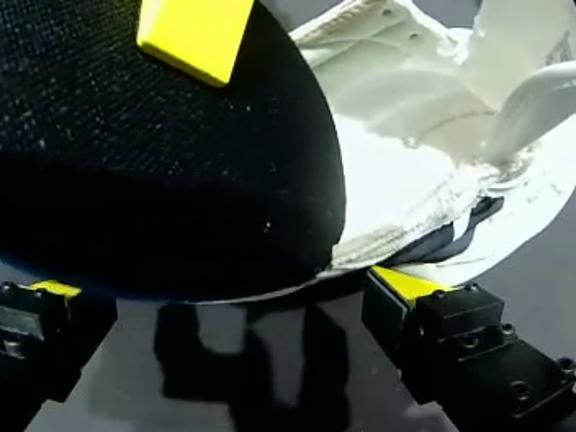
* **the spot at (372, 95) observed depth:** 0.14 metres
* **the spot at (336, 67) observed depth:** 0.12 metres
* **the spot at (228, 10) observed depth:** 0.06 metres
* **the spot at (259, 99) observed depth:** 0.07 metres
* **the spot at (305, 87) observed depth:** 0.09 metres
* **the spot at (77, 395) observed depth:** 0.16 metres
